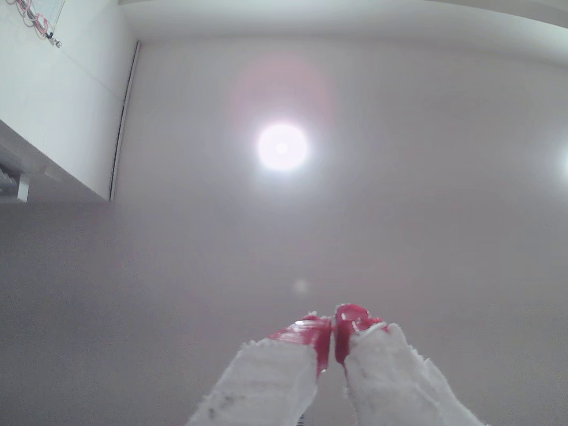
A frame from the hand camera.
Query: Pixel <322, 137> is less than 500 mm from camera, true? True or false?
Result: false
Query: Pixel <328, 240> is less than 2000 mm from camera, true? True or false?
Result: true
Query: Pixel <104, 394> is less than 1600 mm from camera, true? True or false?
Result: true
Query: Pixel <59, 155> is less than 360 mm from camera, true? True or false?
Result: false
